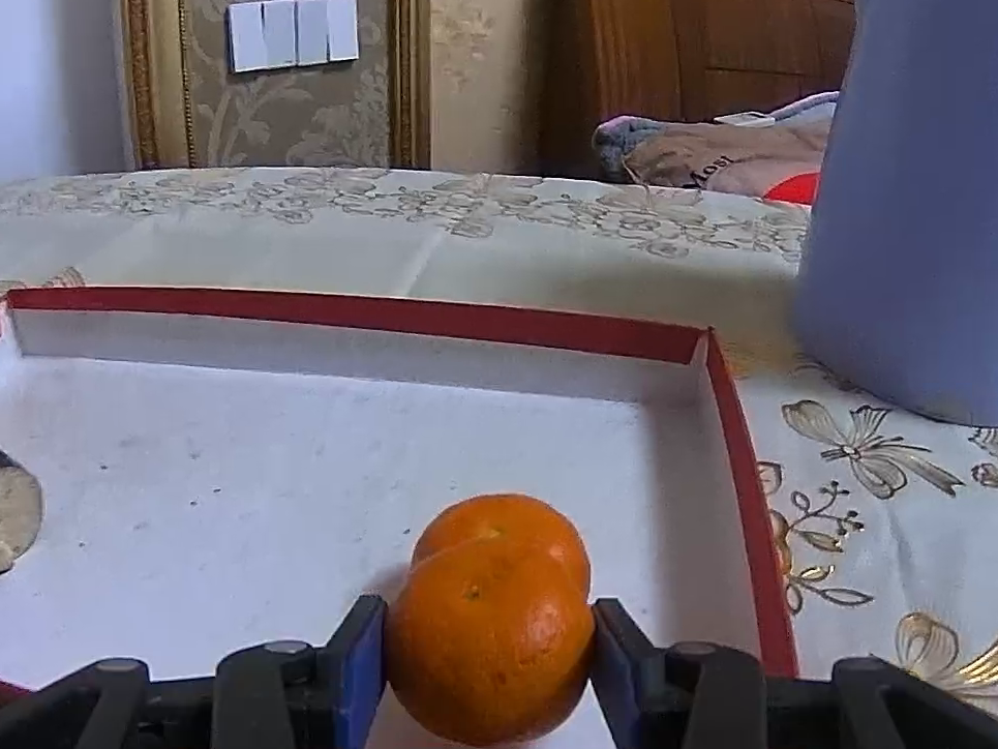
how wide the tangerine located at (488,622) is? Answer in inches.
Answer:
approximately 1.3in
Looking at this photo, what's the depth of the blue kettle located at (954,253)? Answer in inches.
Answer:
approximately 10.8in
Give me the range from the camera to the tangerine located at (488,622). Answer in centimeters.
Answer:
approximately 12.1cm
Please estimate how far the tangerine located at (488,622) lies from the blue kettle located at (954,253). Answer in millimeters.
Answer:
approximately 267mm
